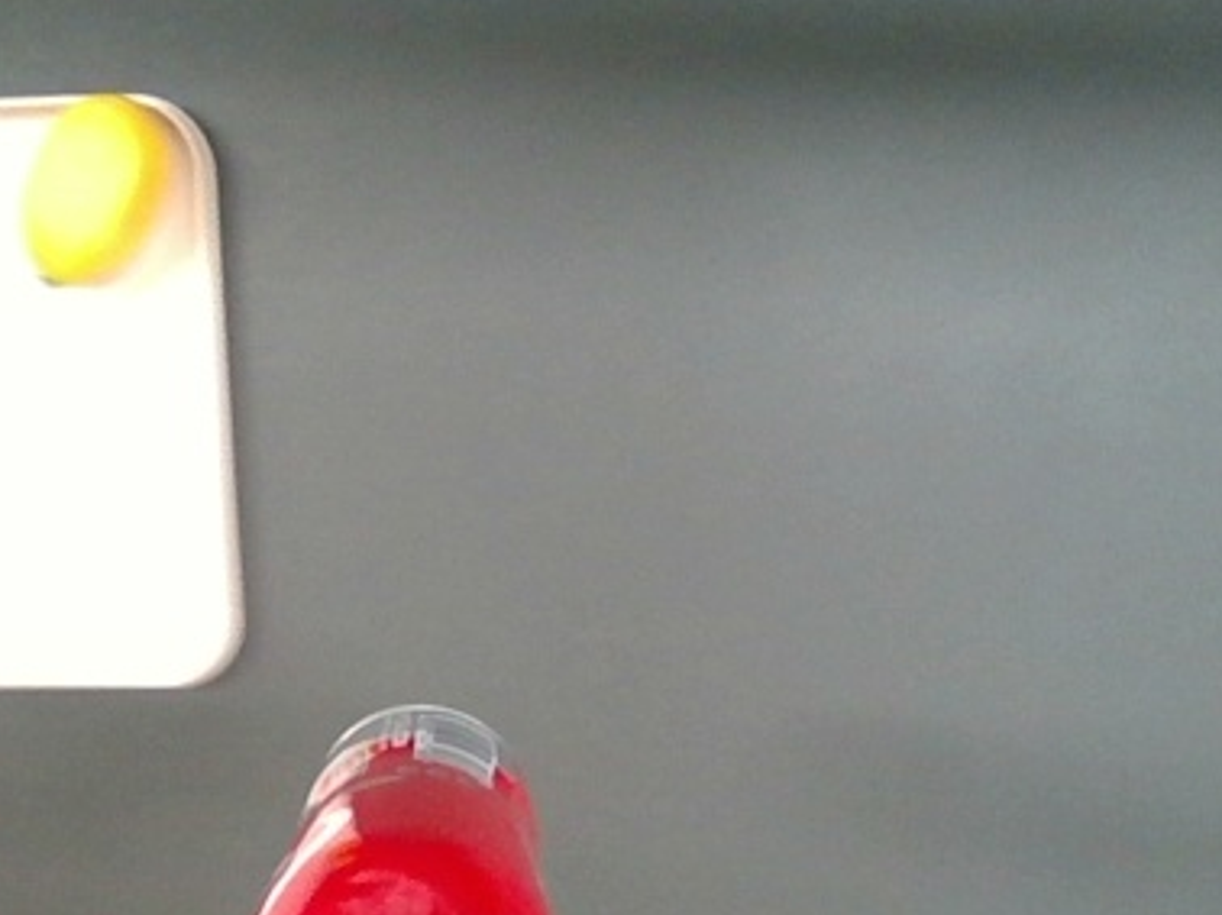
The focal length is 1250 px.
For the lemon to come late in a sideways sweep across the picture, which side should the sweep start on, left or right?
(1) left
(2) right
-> (2)
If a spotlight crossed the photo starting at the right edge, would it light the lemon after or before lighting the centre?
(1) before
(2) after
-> (2)
